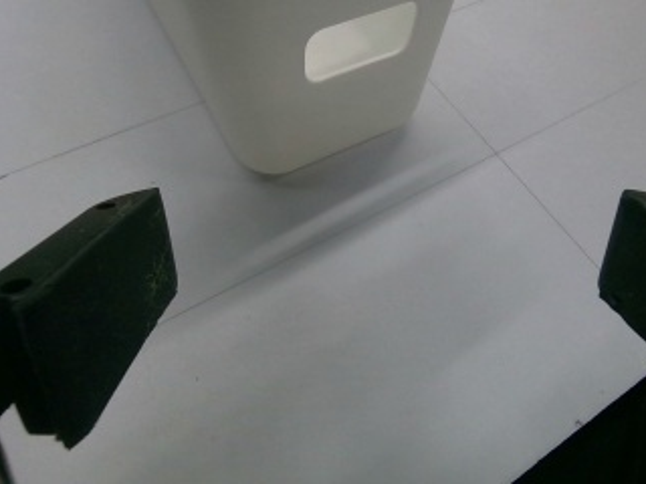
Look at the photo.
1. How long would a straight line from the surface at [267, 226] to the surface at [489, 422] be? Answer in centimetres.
11.1
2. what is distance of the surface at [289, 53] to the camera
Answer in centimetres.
12.9
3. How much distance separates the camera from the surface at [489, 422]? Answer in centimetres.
14.6
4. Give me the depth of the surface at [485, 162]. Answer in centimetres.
19.8
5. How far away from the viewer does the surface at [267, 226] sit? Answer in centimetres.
18.2
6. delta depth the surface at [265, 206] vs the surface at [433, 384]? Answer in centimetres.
3.4
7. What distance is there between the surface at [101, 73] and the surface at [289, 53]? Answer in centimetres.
13.5
